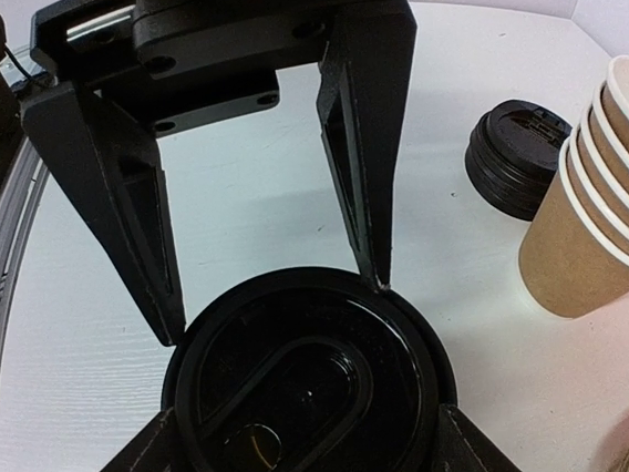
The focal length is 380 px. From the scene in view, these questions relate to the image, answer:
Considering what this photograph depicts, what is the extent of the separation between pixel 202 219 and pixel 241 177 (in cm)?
4.4

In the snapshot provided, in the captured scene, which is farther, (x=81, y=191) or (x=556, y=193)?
(x=556, y=193)

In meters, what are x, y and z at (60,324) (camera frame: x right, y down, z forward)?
(-0.168, 0.058, 0.209)

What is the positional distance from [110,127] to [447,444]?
12.4cm

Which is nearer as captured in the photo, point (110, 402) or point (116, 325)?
point (110, 402)

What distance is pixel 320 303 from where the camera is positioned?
11.4cm

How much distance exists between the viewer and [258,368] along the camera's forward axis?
10.4 centimetres

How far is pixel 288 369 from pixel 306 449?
2.4 centimetres

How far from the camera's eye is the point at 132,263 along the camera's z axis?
0.093 m

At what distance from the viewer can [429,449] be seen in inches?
3.53

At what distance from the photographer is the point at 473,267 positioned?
8.95 inches

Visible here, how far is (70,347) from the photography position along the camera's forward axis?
20.1 centimetres

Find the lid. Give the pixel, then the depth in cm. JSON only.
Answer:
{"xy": [306, 393], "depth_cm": 10.3}

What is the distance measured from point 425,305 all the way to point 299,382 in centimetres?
13.1

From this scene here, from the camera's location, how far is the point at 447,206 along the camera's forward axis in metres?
0.253

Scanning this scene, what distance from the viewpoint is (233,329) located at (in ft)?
0.354

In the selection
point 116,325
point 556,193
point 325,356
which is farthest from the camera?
point 116,325

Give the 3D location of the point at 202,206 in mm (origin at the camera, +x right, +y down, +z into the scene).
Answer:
(-78, -21, 258)
